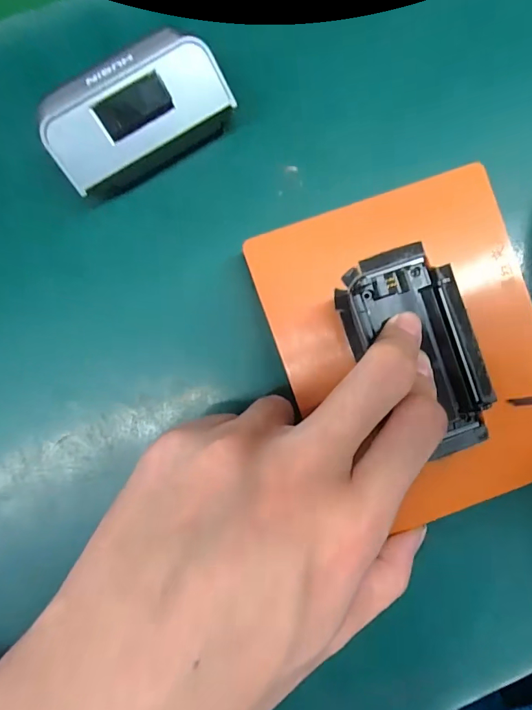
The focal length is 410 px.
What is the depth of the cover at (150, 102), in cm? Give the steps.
Endpoints: (52, 160), (218, 65)
True span ≈ 8.1 cm
Span in pixels = √((218 − 52)² + (160 − 65)²) = 191 px
Distance from the camera = focal length × true span ÷ span in pixels = 410 × 8.1 ÷ 191 = 17.4 cm
